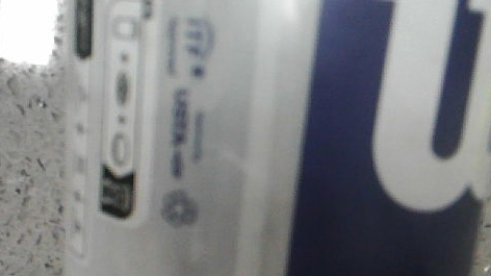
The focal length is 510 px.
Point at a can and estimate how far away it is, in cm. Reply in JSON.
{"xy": [284, 88], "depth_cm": 6.7}
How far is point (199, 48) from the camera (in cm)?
6.8
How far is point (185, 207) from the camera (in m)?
0.074
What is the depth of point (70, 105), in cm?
8.4
